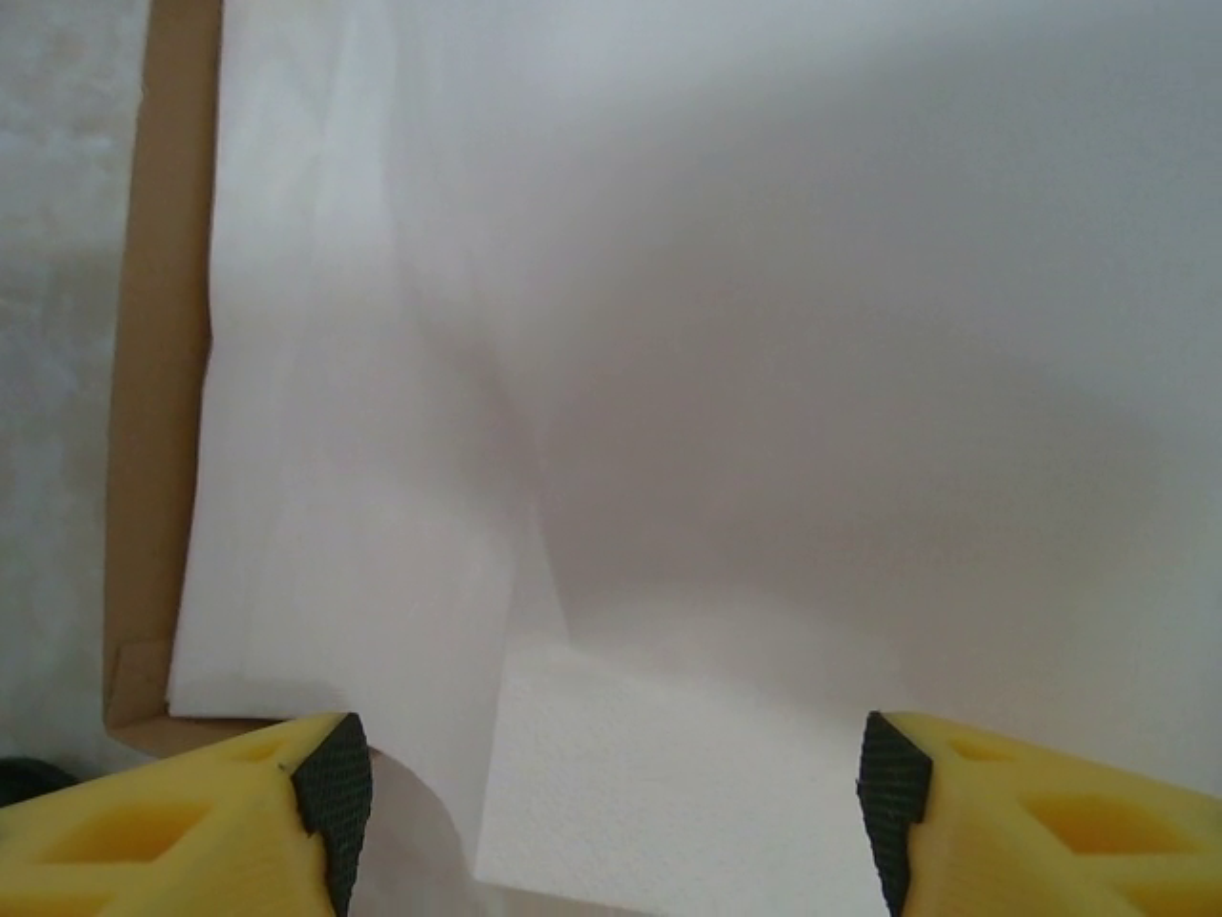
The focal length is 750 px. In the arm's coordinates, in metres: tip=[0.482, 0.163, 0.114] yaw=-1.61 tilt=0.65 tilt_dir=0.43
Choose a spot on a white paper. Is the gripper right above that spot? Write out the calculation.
White paper: pixel (764, 383)
Where the gripper would land: (745, 652)
Gap right in the picture ≈ 0.006 m
Gap up in the picture ≈ 0.069 m
Picture right, in the arm's axes = (cos(yaw), sin(yaw)) = (cos(-1.61), sin(-1.61)) = (-0.039, -0.999)
Picture up, in the arm's axes = (-sin(yaw), cos(yaw)) = (0.999, -0.039)
Move = gap right * picture right + gap up * picture up = 0.006 * (-0.039, -0.999) + 0.069 * (0.999, -0.039) = (0.069, -0.009) m
New position = tip + move = (0.482, 0.163) + (0.069, -0.009) = (0.551, 0.154) m
Distance to move = sqrt(0.069^2 + (-0.009)^2) = 0.070 m
Lined up (within 0.02 m)? 0.070 >= 0.02, so no
